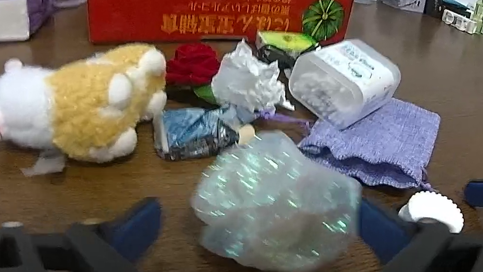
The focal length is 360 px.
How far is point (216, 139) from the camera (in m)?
0.228
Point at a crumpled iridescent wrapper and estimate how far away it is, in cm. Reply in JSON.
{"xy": [276, 208], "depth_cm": 13.2}
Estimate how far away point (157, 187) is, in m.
0.200
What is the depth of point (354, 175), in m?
0.223
